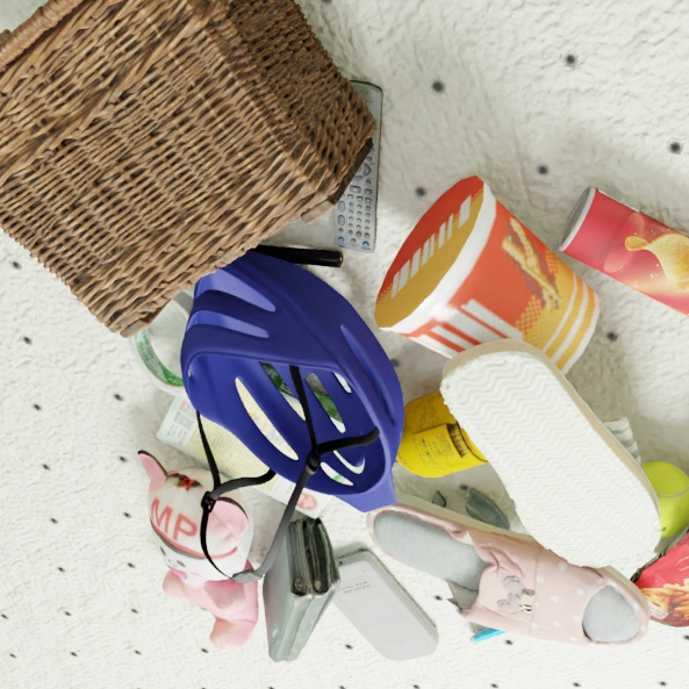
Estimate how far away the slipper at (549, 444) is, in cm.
79.7
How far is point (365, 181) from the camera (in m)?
0.768
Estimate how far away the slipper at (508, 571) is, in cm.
94.4
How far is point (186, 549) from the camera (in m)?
0.992
